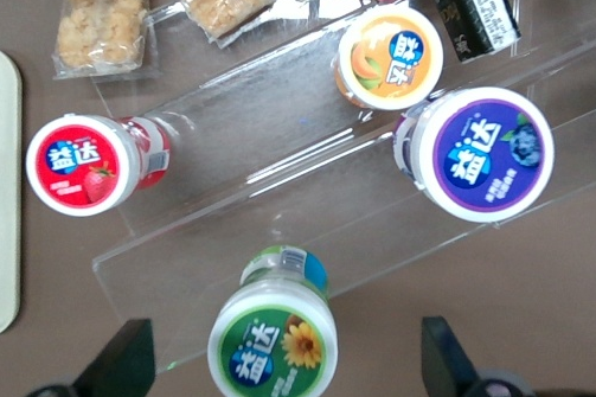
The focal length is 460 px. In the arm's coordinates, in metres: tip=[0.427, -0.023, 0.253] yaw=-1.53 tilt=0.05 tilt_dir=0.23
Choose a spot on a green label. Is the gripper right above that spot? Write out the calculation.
Green label: pixel (274, 346)
Where the gripper would land: (298, 285)
Offset right in the image ≈ -0.010 m
Offset up in the image ≈ -0.024 m
Image right, in the arm's axes = (cos(yaw), sin(yaw)) = (cos(-1.53), sin(-1.53)) = (0.041, -0.999)
Image up, in the arm's axes = (-sin(yaw), cos(yaw)) = (0.999, 0.041)
Move = offset right * image right + offset up * image up = -0.010 * (0.041, -0.999) + (-0.024) * (0.999, 0.041) = (-0.024, 0.009) m
Target = tip + move = (0.427, -0.023) + (-0.024, 0.009) = (0.403, -0.014) m
Distance to move = sqrt((-0.024)^2 + 0.009^2) = 0.026 m
Lined up (within 0.02 m)? 0.026 >= 0.02, so no
